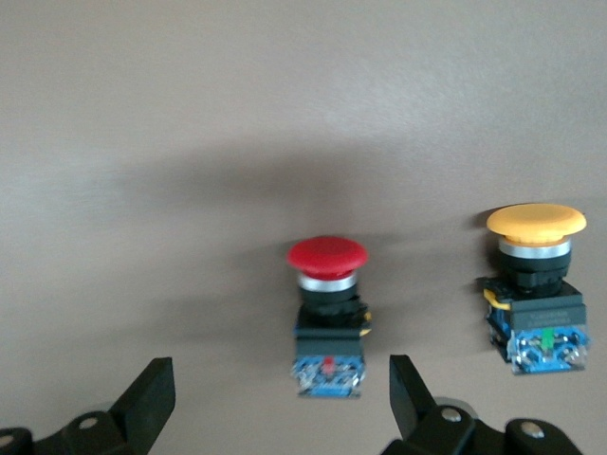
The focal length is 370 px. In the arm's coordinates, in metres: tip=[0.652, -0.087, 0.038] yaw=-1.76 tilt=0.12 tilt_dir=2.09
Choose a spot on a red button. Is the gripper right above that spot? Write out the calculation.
Red button: at (328, 313)
Where the gripper would land: (292, 320)
Offset right in the picture ~ 0.020 m
Offset up in the picture ~ 0.016 m
Picture right, in the arm's axes = (cos(yaw), sin(yaw)) = (cos(-1.76), sin(-1.76)) = (-0.188, -0.982)
Picture up, in the arm's axes = (-sin(yaw), cos(yaw)) = (0.982, -0.188)
Move = offset right * picture right + offset up * picture up = 0.020 * (-0.188, -0.982) + 0.016 * (0.982, -0.188) = (0.012, -0.023) m
Goal = tip + move = (0.652, -0.087) + (0.012, -0.023) = (0.664, -0.110) m
Distance to move = sqrt(0.012**2 + (-0.023)**2) = 0.026 m
Lined up (within 0.02 m)? 0.026 >= 0.02, so no
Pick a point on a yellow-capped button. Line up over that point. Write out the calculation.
Yellow-capped button: at (536, 284)
Where the gripper would land: (292, 320)
Offset right in the picture ~ 0.114 m
Offset up in the picture ~ 0.033 m
Picture right, in the arm's axes = (cos(yaw), sin(yaw)) = (cos(-1.76), sin(-1.76)) = (-0.188, -0.982)
Picture up, in the arm's axes = (-sin(yaw), cos(yaw)) = (0.982, -0.188)
Move = offset right * picture right + offset up * picture up = 0.114 * (-0.188, -0.982) + 0.033 * (0.982, -0.188) = (0.011, -0.118) m
Goal = tip + move = (0.652, -0.087) + (0.011, -0.118) = (0.663, -0.205) m
Distance to move = sqrt(0.011**2 + (-0.118)**2) = 0.119 m
Already lined up (within 0.02 m)? 0.119 >= 0.02, so no
